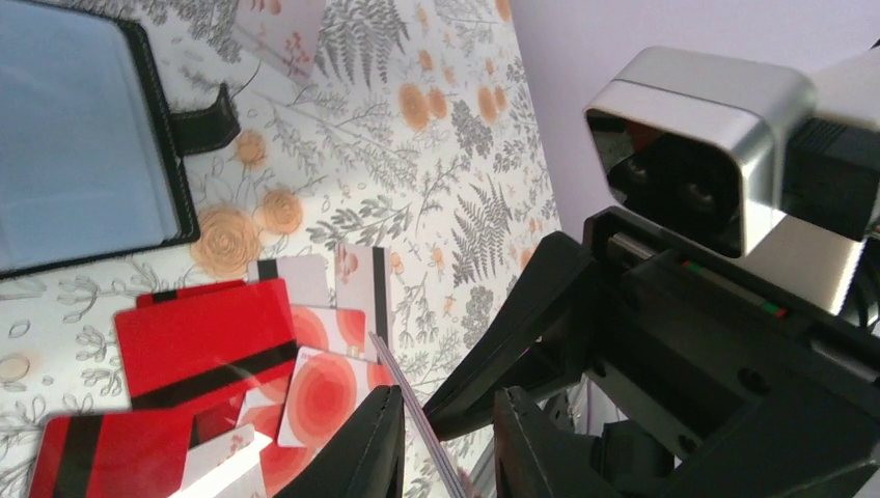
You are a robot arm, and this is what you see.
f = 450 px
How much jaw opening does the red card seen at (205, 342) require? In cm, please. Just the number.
5.4

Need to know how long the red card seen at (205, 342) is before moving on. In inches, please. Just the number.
3.3

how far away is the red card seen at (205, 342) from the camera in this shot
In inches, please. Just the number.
8.6

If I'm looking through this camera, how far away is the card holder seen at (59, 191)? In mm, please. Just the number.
167

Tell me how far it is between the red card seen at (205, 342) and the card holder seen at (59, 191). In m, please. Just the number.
0.089

